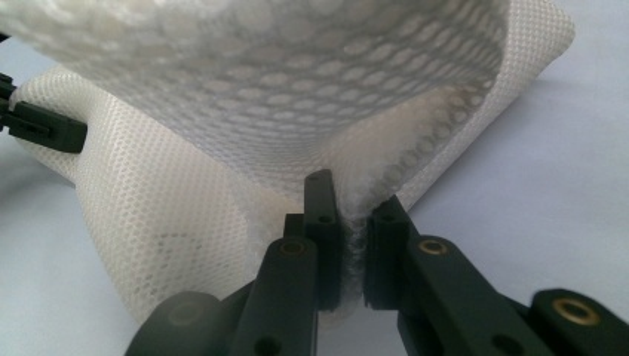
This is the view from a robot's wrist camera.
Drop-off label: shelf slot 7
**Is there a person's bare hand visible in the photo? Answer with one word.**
No

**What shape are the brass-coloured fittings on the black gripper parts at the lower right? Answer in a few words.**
Round, like rings

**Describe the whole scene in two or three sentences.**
A black gripper at the bottom of the view is pinching a piece of off-white mesh fabric. Another black gripper or clamp holds the fabric at the left edge. The fabric is folded and raised above a plain, pale surface.

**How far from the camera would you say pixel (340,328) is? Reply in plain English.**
14.4 cm.

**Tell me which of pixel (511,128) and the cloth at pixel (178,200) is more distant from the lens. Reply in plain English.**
The farther one is pixel (511,128).

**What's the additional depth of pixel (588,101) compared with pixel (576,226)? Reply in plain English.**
Around 4.1 cm, I think.

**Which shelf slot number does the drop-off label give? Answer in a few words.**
Slot 7

